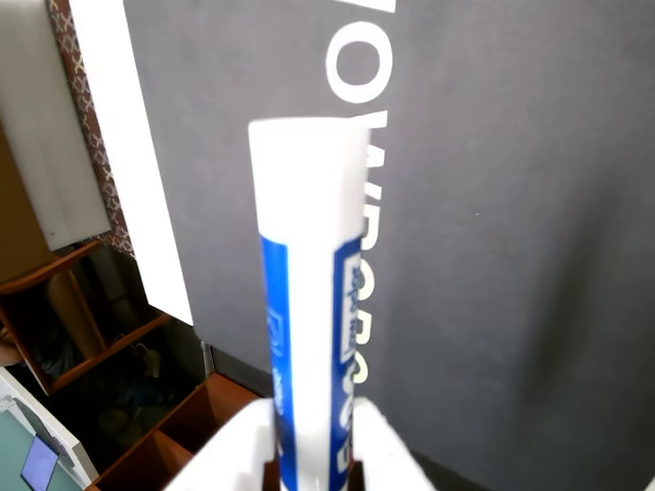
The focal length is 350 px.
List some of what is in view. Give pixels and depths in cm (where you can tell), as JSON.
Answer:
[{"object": "wooden shelf", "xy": [112, 349], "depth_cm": 154.9}, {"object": "blue marker", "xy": [307, 308]}, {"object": "dark grey mat", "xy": [513, 256], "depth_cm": 18.8}]

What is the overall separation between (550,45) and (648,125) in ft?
0.17

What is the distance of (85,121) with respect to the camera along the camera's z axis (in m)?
0.60

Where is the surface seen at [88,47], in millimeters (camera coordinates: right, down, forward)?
(-203, -174, 302)

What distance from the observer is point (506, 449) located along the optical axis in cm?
24.1

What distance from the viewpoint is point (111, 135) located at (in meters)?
0.34

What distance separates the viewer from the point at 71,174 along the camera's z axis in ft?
2.03

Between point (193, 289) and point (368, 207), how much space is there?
0.23m

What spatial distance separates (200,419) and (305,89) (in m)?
1.92

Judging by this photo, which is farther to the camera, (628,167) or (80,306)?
(80,306)

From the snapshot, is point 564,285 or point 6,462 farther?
point 6,462

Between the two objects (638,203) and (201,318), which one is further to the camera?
(201,318)

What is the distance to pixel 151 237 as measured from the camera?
1.224 feet

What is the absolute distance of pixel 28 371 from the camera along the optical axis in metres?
1.49

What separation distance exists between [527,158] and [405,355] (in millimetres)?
151

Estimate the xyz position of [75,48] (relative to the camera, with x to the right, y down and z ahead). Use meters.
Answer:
(-0.383, -0.310, 0.539)

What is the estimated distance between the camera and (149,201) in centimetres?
34.7

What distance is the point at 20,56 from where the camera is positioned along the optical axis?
1.713 ft
